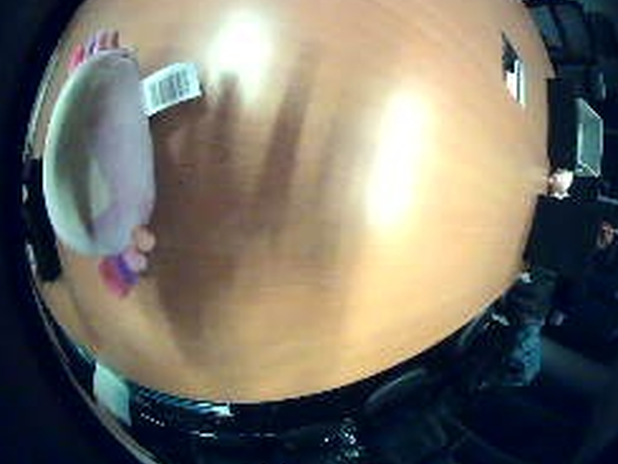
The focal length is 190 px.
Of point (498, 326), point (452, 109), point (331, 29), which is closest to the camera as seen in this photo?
point (331, 29)

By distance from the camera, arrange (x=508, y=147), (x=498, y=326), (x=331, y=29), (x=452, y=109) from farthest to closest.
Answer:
(x=498, y=326) > (x=508, y=147) > (x=452, y=109) > (x=331, y=29)

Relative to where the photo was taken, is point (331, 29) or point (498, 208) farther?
point (498, 208)

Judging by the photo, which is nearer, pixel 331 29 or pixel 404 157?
pixel 331 29

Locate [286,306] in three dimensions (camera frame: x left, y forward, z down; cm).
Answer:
(2.6, 19.7, 7.7)

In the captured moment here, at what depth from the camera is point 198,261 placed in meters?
0.158

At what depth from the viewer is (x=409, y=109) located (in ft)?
0.491

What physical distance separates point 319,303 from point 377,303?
0.083 m

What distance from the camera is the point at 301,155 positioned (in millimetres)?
147

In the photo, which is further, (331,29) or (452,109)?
(452,109)

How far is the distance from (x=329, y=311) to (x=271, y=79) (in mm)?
234

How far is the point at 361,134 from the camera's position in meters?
0.151

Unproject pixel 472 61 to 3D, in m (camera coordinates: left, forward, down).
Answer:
(-0.229, 0.134, -0.253)

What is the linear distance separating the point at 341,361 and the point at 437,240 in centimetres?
23.4

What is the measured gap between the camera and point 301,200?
6.35 inches

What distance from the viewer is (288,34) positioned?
0.104m

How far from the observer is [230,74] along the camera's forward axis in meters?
0.111

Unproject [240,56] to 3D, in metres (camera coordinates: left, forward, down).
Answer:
(0.063, 0.106, -0.126)

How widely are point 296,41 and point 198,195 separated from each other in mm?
144

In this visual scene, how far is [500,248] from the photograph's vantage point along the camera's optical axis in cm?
32.7

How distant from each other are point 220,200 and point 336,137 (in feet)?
0.353

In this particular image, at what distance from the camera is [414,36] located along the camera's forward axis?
0.377ft

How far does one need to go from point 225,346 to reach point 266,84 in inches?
10.16
